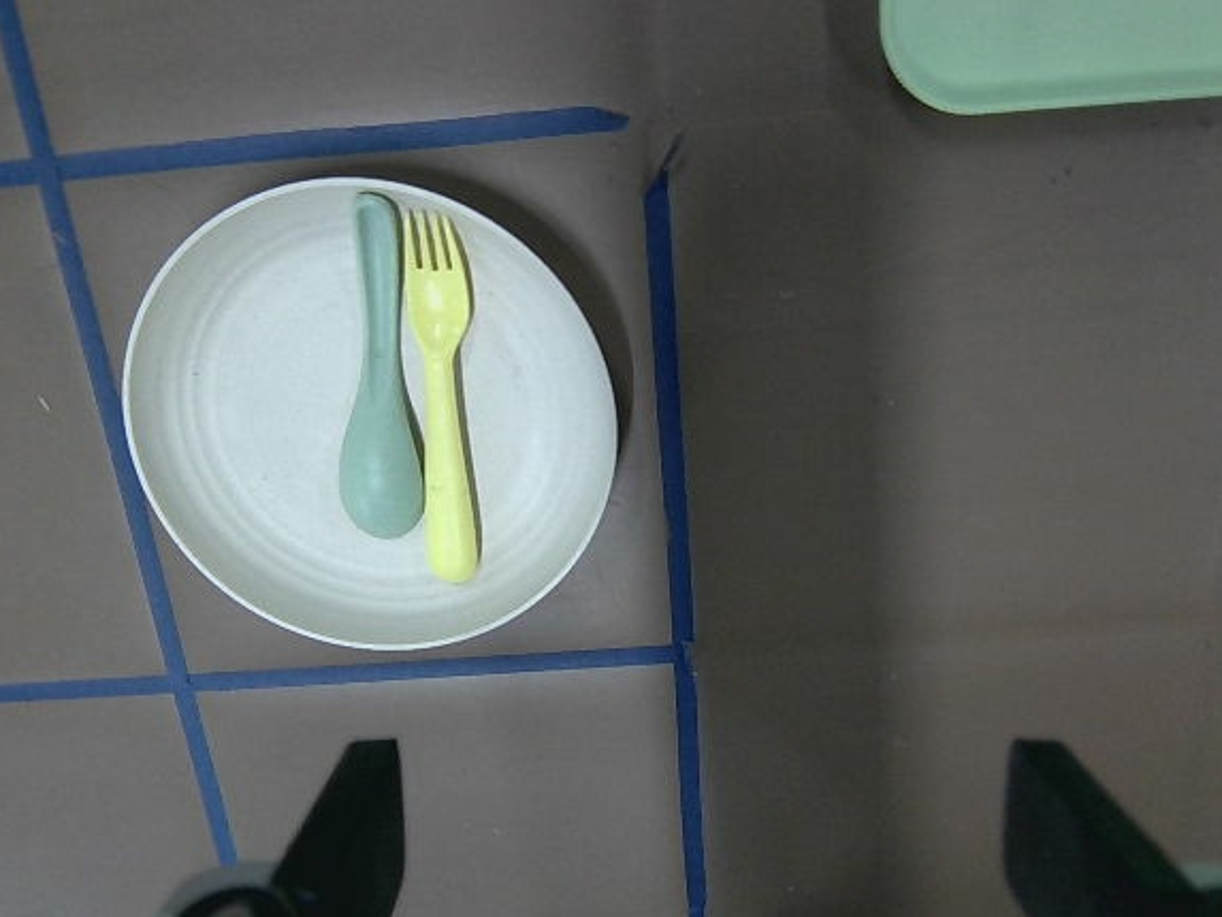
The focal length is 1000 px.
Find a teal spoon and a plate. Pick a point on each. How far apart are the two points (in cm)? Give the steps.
Teal spoon: at (378, 459), depth ~ 41.8 cm
Plate: at (246, 335), depth ~ 41.6 cm
Gap in the image plane ~ 7.5 cm
Depth gap = 41.8 - 41.6 = 0.2 cm
Total distance = sqrt(gap in the image plane**2 + depth gap**2) = sqrt(7.5**2 + 0.2**2) = 7.5 cm
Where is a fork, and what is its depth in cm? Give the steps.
Pixel: (436, 263)
Edges: (433, 215), (456, 581)
Apparent size = sqrt((456 - 433)**2 + (581 - 215)**2) = 367 px
Physical size ~ 15.7 cm
Depth = focal length * physical size / apparent size = 1000 * 15.7 / 367 = 42.8 cm
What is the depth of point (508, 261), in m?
0.393
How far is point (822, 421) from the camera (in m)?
0.421
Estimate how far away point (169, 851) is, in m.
0.513
